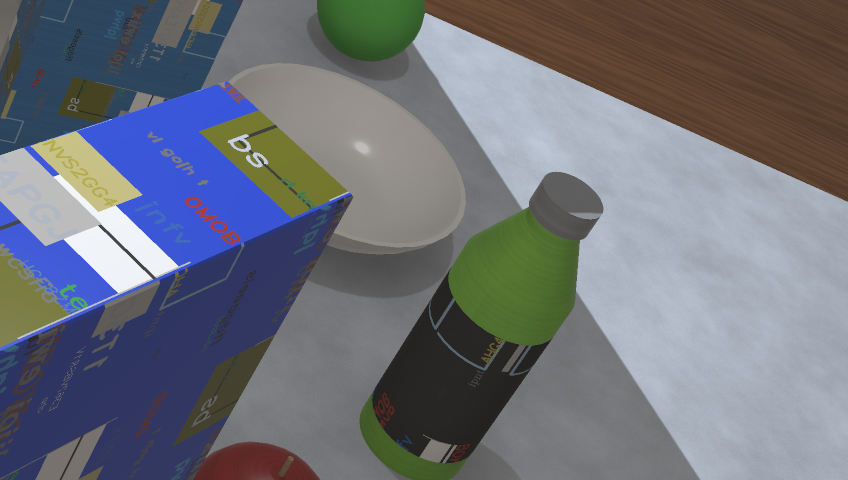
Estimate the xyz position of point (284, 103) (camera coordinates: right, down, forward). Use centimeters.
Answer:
(-7.9, -7.7, 98.1)

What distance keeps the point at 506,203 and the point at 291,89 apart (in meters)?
0.151

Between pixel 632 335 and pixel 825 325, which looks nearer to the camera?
pixel 632 335

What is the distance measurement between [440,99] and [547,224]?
0.357 meters

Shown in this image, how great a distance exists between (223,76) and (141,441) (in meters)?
0.464

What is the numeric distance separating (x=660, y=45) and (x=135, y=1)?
6.863 feet

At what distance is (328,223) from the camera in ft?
1.843

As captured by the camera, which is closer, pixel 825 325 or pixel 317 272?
pixel 317 272

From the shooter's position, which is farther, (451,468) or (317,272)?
(317,272)

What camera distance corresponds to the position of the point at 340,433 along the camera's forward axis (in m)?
0.826

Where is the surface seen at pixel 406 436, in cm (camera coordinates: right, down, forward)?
(-0.8, 9.2, 81.2)

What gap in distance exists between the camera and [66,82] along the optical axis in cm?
80.3

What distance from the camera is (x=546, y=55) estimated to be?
8.520 feet

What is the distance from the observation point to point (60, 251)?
479 mm

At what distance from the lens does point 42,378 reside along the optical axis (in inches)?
18.59

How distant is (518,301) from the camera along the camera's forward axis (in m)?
0.759

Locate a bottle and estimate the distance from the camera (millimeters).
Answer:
(481, 333), 771 millimeters

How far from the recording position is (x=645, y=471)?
35.82 inches
